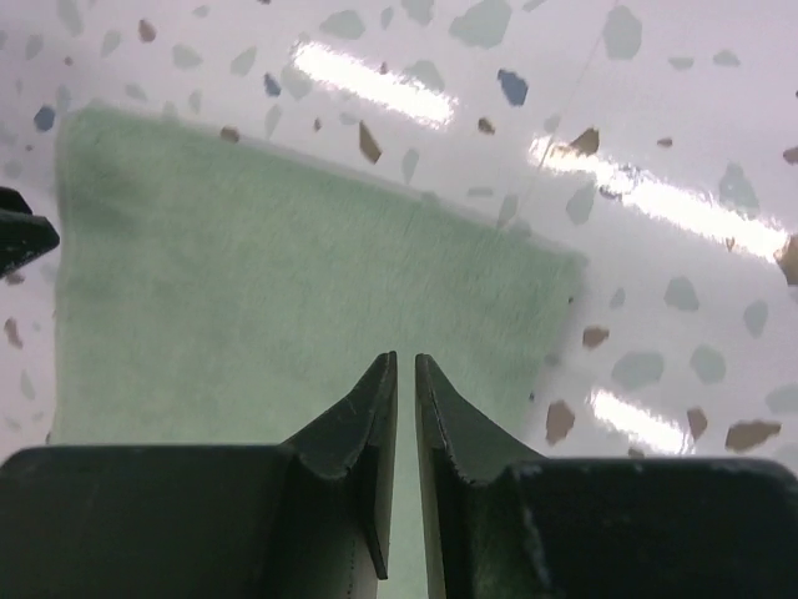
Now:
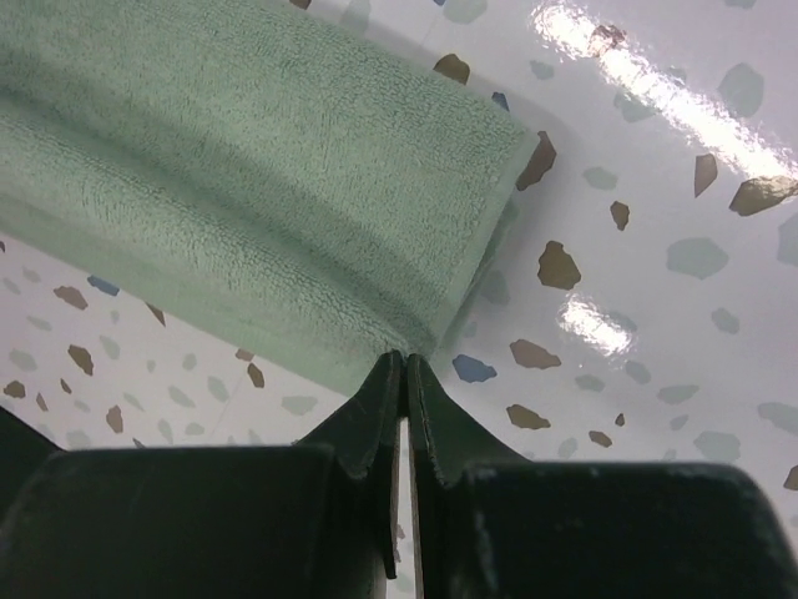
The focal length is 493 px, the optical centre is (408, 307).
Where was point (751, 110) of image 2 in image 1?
[719, 377]
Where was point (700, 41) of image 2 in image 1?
[666, 334]
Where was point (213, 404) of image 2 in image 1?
out of view
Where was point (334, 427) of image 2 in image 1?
on the gripper
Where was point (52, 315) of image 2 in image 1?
hidden
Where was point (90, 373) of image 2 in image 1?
out of view
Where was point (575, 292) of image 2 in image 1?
hidden
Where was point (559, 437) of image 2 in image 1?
out of view
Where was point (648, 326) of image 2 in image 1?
hidden
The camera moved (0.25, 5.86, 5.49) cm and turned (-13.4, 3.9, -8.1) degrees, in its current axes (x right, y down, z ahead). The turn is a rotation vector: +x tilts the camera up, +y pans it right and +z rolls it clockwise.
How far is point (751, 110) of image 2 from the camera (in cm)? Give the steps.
In image 1: (719, 377)
Lens distortion: small
With the camera's turn undone = (719, 377) rotated by (13.4, -3.9, 8.1) degrees = (666, 300)
Shift in y = 300 − 110 = 190 px
Pixels from centre = 300 − 307 = -7 px
Depth = (focal length × move down − pixels from centre × move ahead) / shift = (493 × 5.86 − (-7) × 5.49) / 190 = (2888.98 − (-38.43)) / 190 = 2927.41 / 190 = 15.4 cm
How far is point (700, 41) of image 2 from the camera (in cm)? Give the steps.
In image 1: (666, 334)
Lens distortion: small
With the camera's turn undone = (666, 334) rotated by (13.4, -3.9, 8.1) degrees = (628, 252)
Shift in y = 252 − 41 = 211 px
Pixels from centre = 252 − 307 = -55 px
Depth = (focal length × move down − pixels from centre × move ahead) / shift = (493 × 5.86 − (-55) × 5.49) / 211 = (2888.98 − (-301.95)) / 211 = 3190.93 / 211 = 15.1 cm
